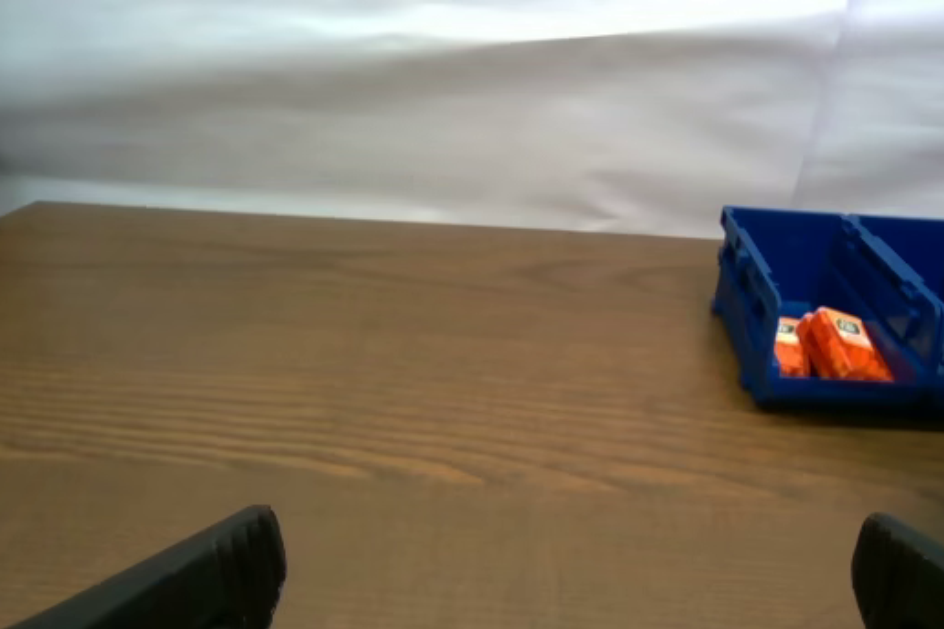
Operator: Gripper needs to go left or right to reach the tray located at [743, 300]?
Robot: right
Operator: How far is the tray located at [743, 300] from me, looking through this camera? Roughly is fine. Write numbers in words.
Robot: forty-one centimetres
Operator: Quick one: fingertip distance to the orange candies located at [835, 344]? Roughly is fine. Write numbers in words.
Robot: thirty-three centimetres
